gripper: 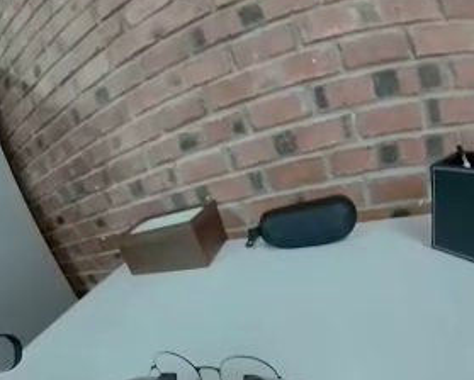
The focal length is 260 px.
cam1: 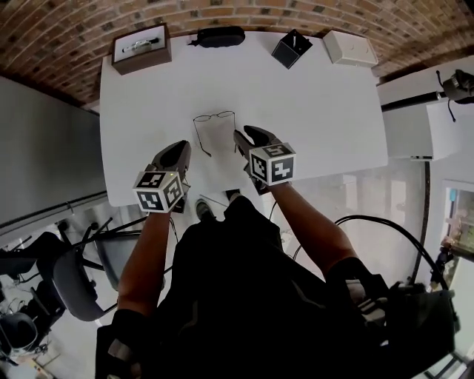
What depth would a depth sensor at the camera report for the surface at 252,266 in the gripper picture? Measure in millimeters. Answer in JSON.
{"value_mm": 414}
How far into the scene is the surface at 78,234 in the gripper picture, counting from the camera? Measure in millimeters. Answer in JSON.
{"value_mm": 716}
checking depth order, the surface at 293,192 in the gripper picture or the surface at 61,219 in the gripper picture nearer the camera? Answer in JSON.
{"value": "surface at 293,192 in the gripper picture"}
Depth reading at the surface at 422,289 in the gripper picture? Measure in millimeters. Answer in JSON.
{"value_mm": 252}
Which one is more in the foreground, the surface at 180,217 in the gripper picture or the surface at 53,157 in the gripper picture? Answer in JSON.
{"value": "surface at 180,217 in the gripper picture"}
